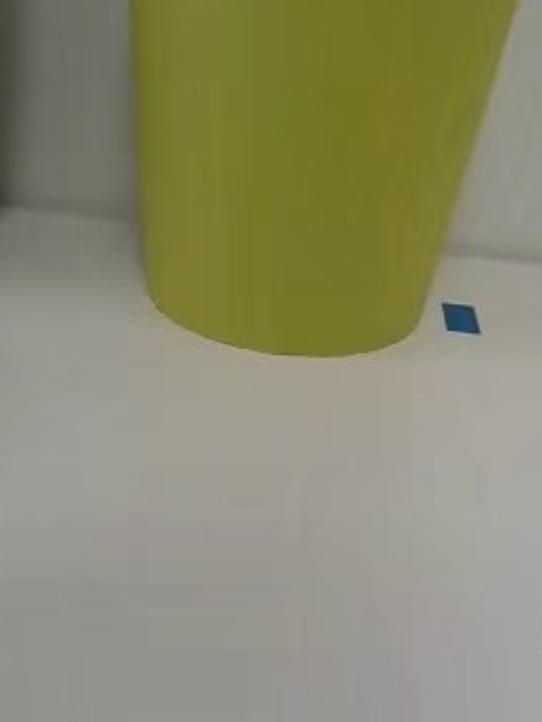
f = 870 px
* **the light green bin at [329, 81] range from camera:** 0.361 m
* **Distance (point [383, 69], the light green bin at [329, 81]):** 0.022 m
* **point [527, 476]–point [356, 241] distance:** 0.129 m
